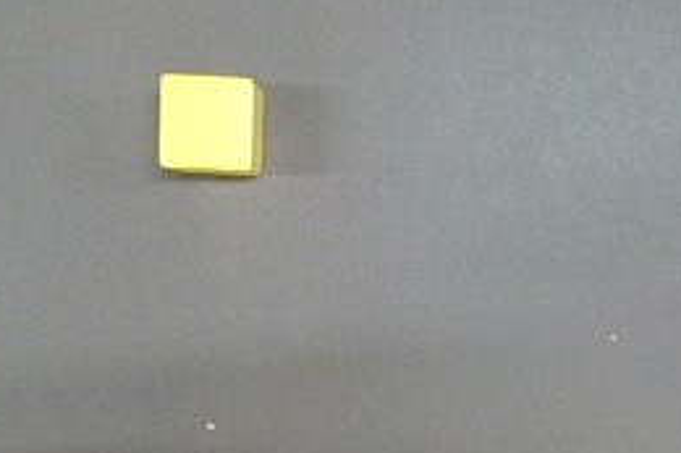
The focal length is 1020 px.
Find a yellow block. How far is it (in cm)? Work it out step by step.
Pixel: (210, 111)
Endpoints: (161, 124), (263, 124)
Size in the image = 263 − 161 = 102 px
Real size ≈ 5.4 cm
Depth = focal length × real size ÷ size in the image = 1020 × 5.4 ÷ 102 = 54.0 cm
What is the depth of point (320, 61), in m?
0.583
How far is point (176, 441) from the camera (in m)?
0.614
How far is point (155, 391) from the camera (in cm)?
61.0
